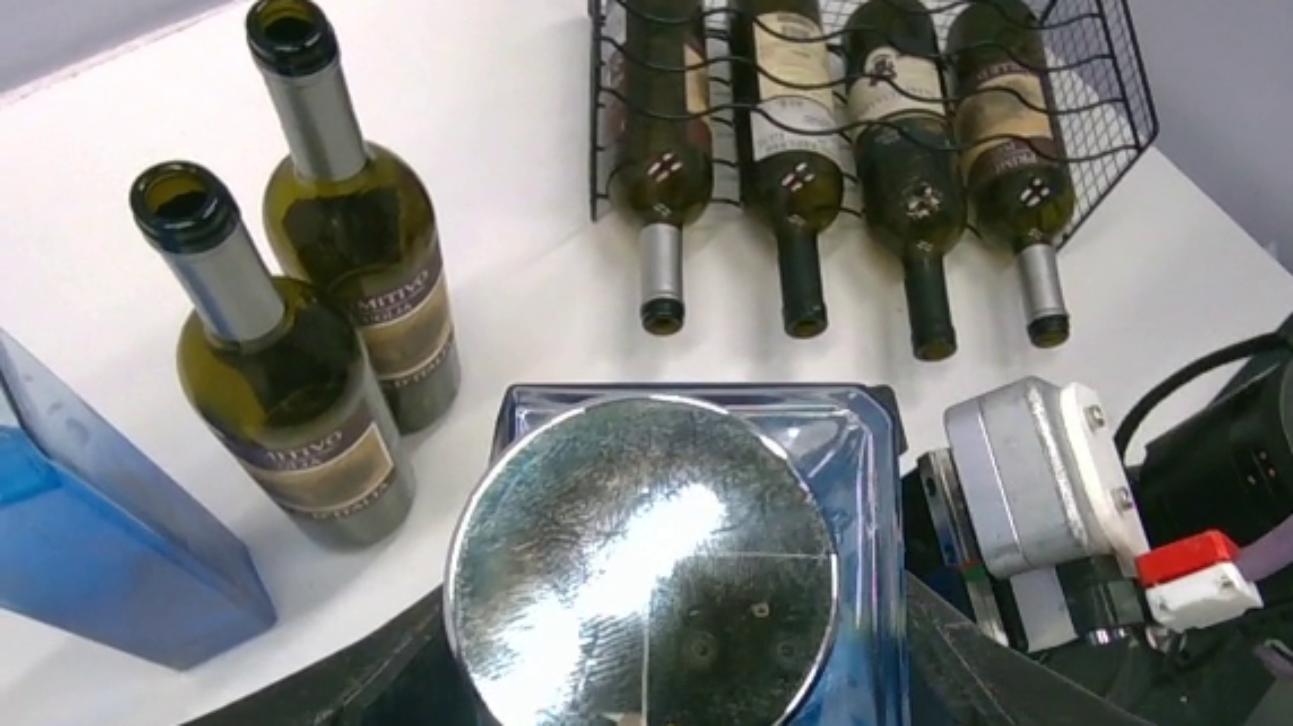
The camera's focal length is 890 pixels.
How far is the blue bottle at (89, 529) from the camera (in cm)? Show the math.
Physical size ≈ 7.5 cm
Edges: (17, 611), (149, 462)
Apparent size = sqrt((149 - 17)^2 + (611 - 462)^2) = 199 px
Depth = focal length * physical size / apparent size = 890 * 7.5 / 199 = 33.5 cm
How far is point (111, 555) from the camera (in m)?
0.34
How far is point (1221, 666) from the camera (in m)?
0.61
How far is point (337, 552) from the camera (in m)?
0.52
